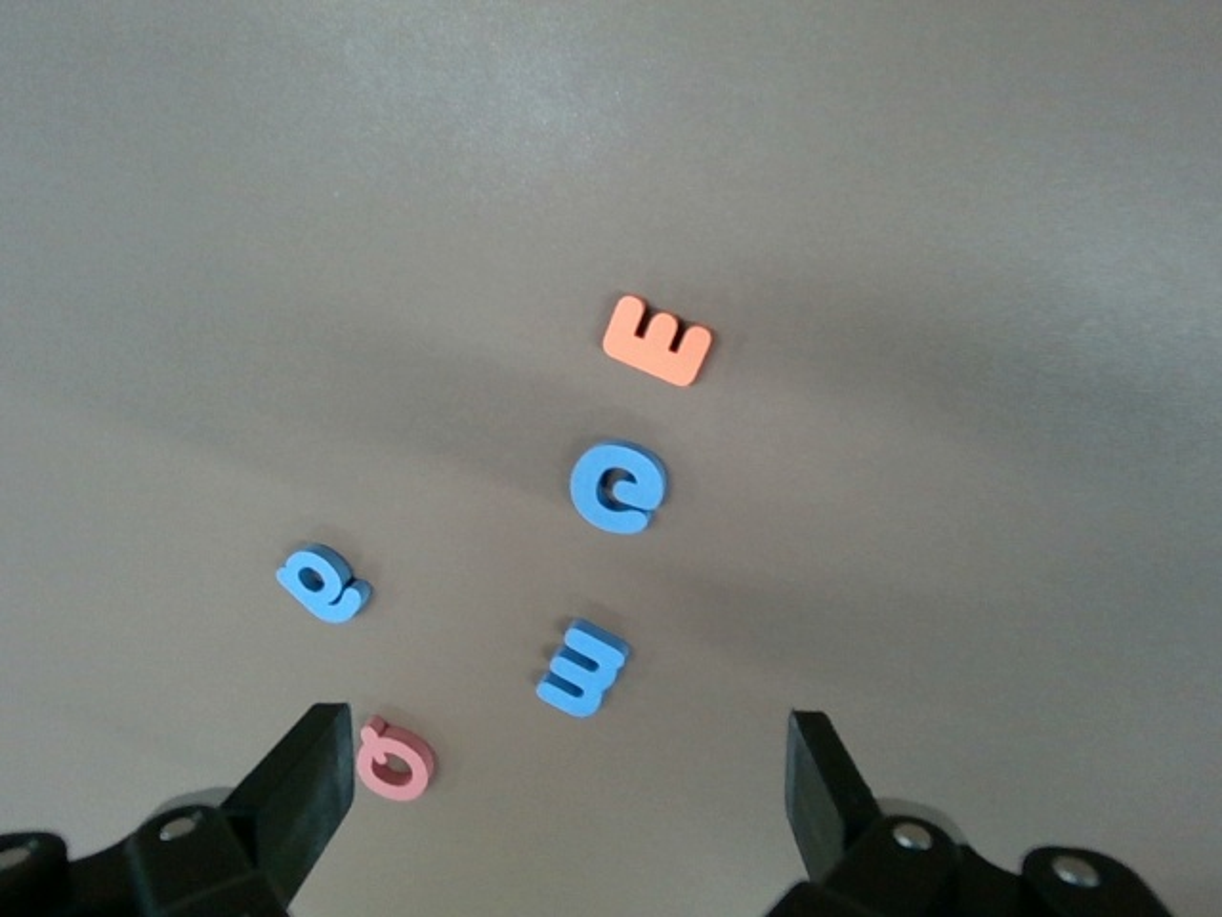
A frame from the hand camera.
Tell me the actual length of the orange letter at column 652, row 348. Give it in centimetres.
Answer: 3.2
For my lab report, what is the width of the orange letter at column 652, row 348? Give it in centimetres.
Answer: 1.9
What's the depth of the orange letter at column 652, row 348 in this frame? Give it in centimetres.
Answer: 23.7
